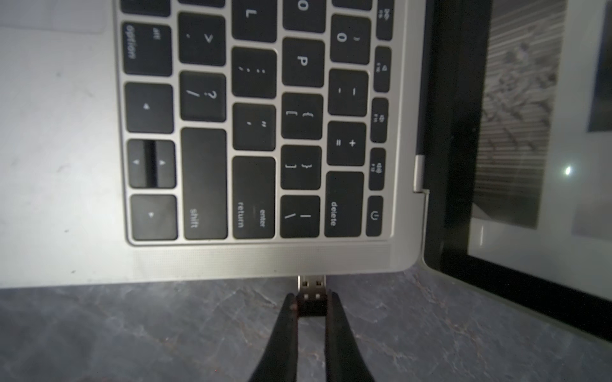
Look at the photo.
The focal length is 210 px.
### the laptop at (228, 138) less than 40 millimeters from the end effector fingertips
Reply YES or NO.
NO

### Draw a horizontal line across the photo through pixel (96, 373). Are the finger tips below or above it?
above

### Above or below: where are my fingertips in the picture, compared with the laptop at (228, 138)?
below

